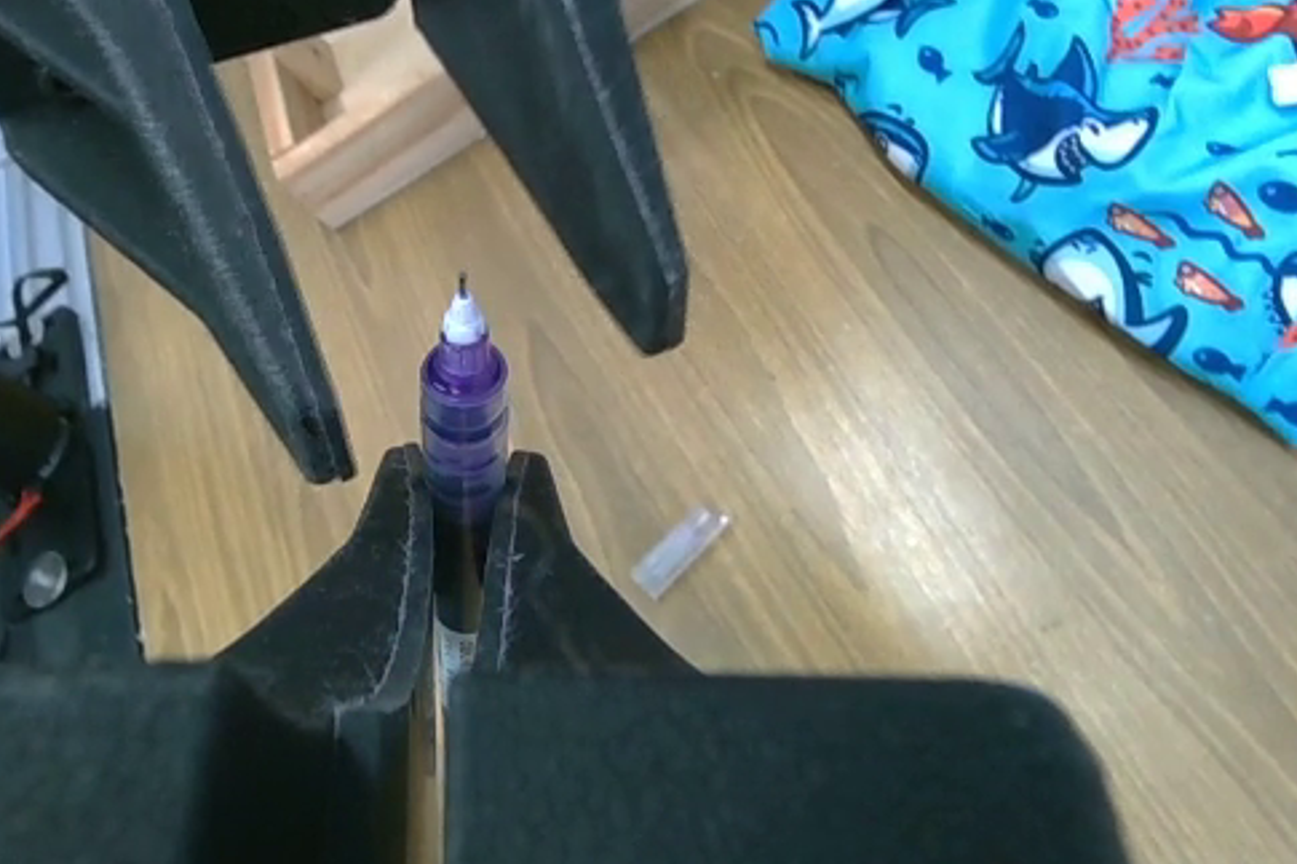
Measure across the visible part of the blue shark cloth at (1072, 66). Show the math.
Physical size ~ 18.4 cm
Edges: (784, 66), (1274, 66)
Size in the image = 1274 - 784 = 490 px
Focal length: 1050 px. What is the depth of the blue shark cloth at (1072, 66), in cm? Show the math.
Distance = focal length * physical size / size in the image = 1050 * 18.4 / 490 = 39.4 cm
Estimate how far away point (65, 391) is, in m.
0.62
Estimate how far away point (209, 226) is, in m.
0.10
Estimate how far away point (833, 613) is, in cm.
37.7
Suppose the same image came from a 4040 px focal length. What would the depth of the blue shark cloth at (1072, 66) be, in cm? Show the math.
Distance = focal length * physical size / size in the image = 4040 * 18.4 / 490 = 151.7 cm
